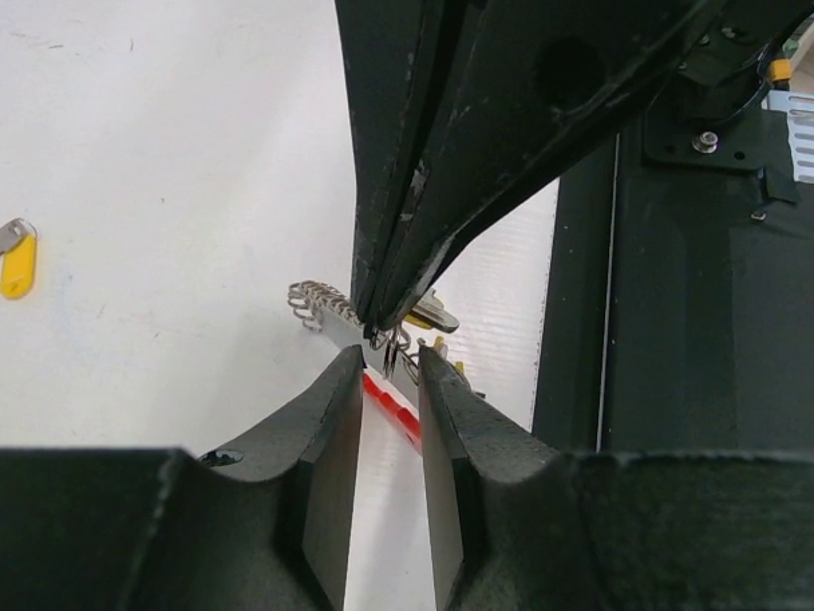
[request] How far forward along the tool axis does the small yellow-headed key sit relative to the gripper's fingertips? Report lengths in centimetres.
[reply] 15.5
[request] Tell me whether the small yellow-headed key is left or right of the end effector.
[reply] left
